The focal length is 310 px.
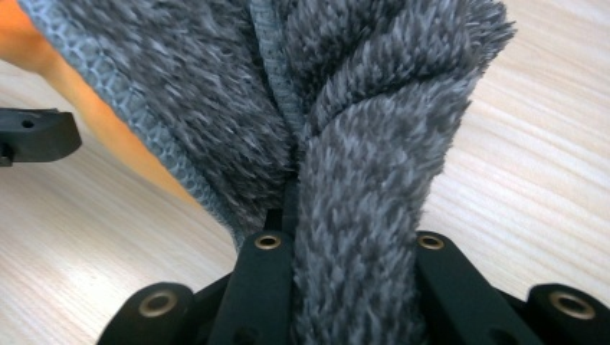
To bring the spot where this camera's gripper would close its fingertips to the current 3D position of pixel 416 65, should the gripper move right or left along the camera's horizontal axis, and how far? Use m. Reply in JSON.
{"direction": "right", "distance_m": 0.018}

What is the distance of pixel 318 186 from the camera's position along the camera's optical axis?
7.6cm

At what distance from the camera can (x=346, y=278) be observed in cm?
6.5

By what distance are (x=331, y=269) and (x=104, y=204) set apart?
16.3 centimetres

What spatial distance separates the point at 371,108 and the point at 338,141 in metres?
0.012

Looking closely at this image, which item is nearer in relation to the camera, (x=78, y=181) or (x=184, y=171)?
(x=184, y=171)

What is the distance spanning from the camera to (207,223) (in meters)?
0.172

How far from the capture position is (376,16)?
0.245ft

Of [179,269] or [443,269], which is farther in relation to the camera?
[179,269]

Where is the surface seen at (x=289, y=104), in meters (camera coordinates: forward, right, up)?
(0.095, -0.004, 0.021)

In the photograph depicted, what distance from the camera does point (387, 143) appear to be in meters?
0.073

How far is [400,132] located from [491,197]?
0.133 meters

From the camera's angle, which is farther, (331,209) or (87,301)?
(87,301)

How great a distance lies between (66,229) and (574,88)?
12.49 inches

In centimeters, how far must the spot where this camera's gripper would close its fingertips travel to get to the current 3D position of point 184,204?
10.0

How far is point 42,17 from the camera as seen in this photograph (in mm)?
72

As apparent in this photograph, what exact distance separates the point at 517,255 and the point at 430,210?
4.9 cm

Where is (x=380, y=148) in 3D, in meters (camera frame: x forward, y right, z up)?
(0.073, 0.018, 0.005)

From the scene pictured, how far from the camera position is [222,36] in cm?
8.8

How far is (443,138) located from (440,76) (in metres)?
0.015

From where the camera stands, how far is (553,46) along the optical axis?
0.686 ft

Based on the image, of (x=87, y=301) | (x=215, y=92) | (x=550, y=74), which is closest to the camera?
(x=215, y=92)

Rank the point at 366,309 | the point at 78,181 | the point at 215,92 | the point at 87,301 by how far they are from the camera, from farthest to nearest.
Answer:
the point at 78,181, the point at 87,301, the point at 215,92, the point at 366,309

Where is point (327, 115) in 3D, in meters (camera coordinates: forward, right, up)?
(0.083, 0.006, 0.015)

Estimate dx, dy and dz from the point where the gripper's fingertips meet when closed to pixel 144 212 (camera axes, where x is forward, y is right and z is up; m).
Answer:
(0.062, -0.099, -0.016)

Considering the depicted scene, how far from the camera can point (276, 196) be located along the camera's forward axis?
11.1 centimetres

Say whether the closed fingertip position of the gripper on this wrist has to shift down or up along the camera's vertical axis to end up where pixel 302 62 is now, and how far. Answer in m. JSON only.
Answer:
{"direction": "up", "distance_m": 0.037}
